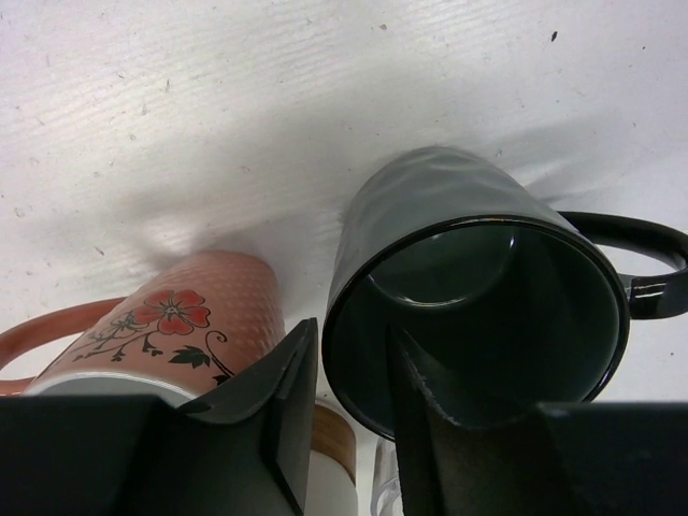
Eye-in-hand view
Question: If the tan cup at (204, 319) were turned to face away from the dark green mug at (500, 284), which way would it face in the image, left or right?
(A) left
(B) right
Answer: A

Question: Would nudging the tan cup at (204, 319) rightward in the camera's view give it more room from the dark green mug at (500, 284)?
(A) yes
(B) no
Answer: B

